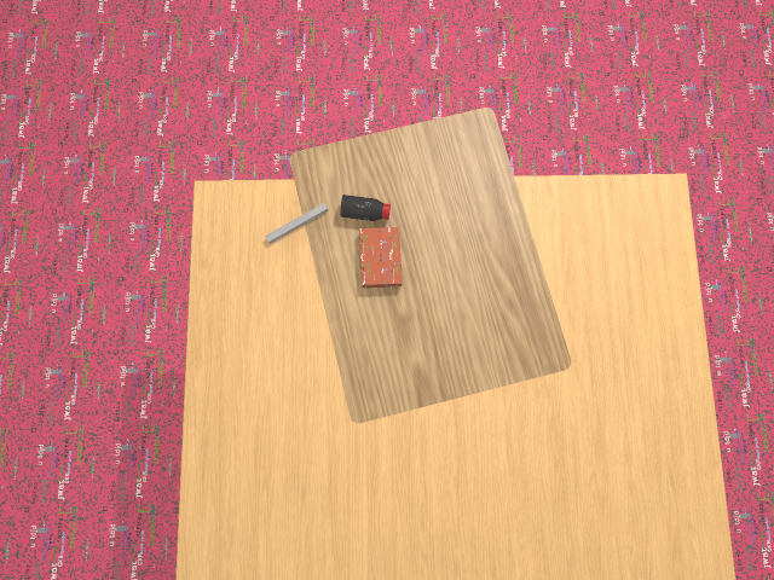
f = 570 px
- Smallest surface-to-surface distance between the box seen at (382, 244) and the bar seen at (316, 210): 8 centimetres
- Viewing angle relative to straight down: 11°
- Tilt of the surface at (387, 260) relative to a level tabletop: 0°
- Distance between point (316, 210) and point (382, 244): 14 centimetres
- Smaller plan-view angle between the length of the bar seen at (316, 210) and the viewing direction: 57°
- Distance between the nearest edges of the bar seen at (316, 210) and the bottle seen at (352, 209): 3 centimetres
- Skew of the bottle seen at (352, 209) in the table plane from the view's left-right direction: 8°
